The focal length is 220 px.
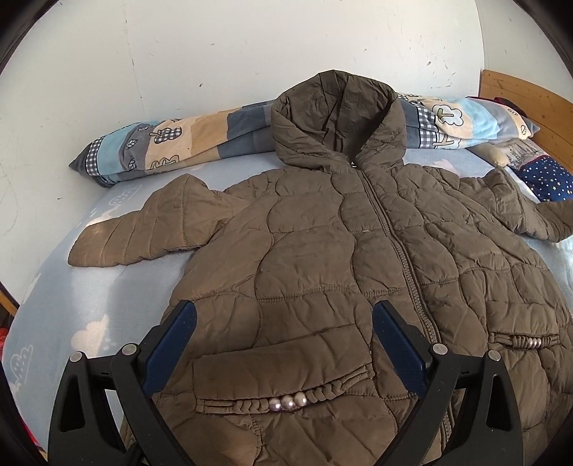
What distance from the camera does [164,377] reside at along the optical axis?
0.066 meters

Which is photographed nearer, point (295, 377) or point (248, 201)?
point (295, 377)

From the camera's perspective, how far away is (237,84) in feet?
2.793

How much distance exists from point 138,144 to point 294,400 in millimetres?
750

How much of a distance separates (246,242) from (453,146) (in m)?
0.739

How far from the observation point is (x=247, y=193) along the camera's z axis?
389 mm

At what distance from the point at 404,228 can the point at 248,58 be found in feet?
3.366

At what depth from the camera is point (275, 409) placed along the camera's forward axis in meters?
0.125

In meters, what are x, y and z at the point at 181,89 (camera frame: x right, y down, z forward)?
(-0.532, -0.764, 0.843)

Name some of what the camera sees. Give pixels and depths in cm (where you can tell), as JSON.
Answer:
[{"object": "hooded puffer jacket", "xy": [322, 251], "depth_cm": 24.5}, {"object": "bed", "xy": [89, 305]}]

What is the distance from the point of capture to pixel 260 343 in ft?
0.555

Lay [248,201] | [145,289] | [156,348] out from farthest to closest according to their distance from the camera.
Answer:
[248,201], [145,289], [156,348]

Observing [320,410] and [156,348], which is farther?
[320,410]

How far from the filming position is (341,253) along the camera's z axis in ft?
0.789

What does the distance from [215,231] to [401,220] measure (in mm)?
260

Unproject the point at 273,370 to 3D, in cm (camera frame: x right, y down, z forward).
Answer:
(-0.9, 9.9, 14.8)

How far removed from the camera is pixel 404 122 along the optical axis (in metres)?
0.391

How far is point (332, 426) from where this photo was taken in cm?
10.9
